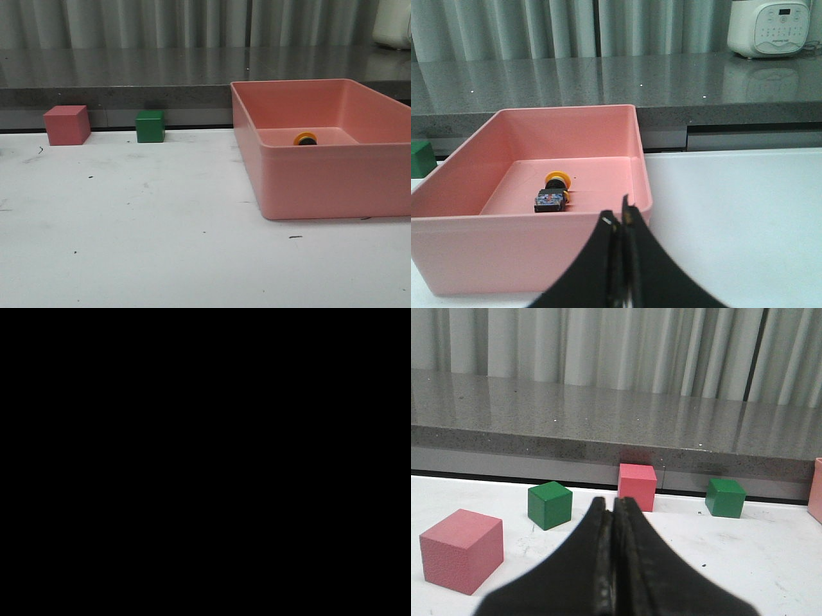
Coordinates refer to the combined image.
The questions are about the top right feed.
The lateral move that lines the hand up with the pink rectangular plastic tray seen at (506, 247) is 103 mm to the left.
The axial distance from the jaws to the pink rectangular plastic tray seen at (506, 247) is 142 mm.
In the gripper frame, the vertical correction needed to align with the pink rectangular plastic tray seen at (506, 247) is 118 mm down.
